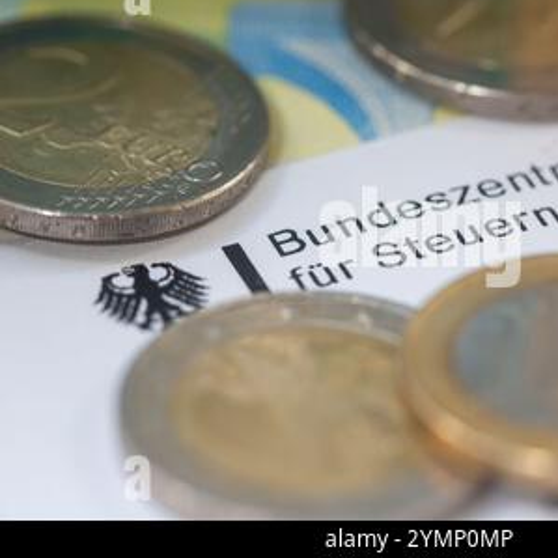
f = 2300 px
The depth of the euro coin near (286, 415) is 6 in.
